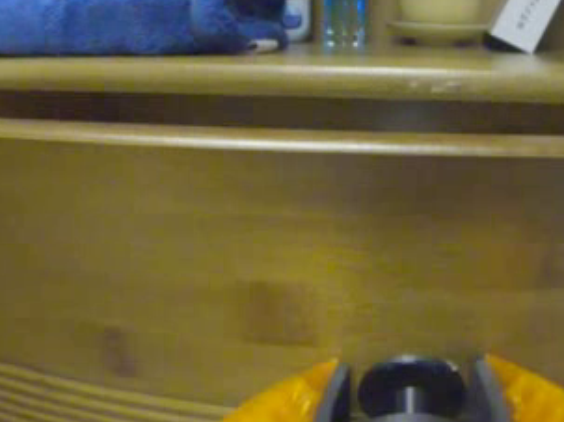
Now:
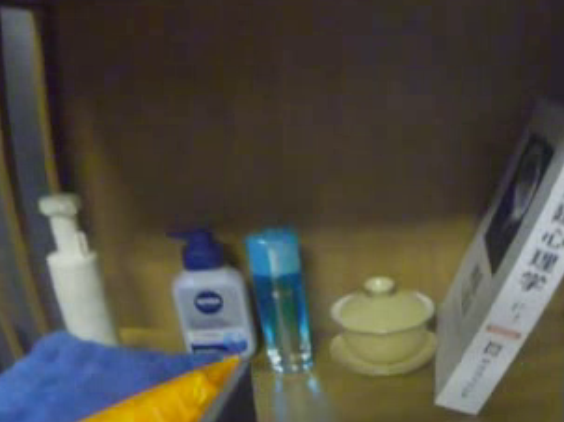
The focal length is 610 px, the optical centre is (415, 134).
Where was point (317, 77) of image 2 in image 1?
out of view
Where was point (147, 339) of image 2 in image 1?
hidden
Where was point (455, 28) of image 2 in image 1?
out of view
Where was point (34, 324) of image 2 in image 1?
out of view
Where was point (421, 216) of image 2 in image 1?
out of view
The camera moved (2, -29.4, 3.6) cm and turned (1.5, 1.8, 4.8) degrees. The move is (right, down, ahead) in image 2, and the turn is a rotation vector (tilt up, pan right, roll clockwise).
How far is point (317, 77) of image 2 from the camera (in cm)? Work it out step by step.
In image 1: out of view, so can't triangulate
Depth ≈ 51.4 cm
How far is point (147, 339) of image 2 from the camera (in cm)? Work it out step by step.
In image 1: hidden, so can't triangulate
Depth ≈ 52.2 cm
